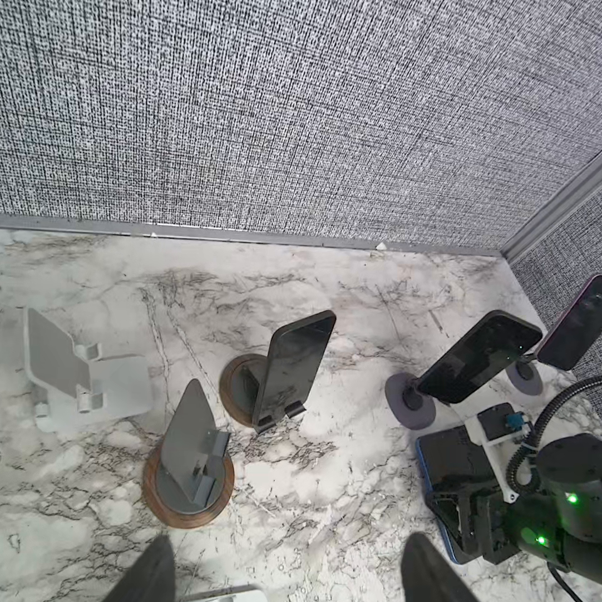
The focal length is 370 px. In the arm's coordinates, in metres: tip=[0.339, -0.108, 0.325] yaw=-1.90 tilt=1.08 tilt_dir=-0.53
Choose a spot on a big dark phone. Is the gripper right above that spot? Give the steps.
Big dark phone: pixel (503, 337)
Spot straight below the gripper: (166, 591)
Offset right in the image ≈ 0.315 m
Offset up in the image ≈ 0.221 m
Image right, in the arm's axes = (cos(yaw), sin(yaw)) = (cos(-1.90), sin(-1.90)) = (-0.323, -0.946)
Image up, in the arm's axes = (-sin(yaw), cos(yaw)) = (0.946, -0.323)
Move = offset right × image right + offset up × image up = 0.315 × (-0.323, -0.946) + 0.221 × (0.946, -0.323) = (0.107, -0.369) m
New position = tip + move = (0.339, -0.108) + (0.107, -0.369) = (0.446, -0.477) m
Length of the move = √(0.107² + (-0.369)²) = 0.384 m
Lined up (within 0.02 m)? 0.384 ≥ 0.02, so no
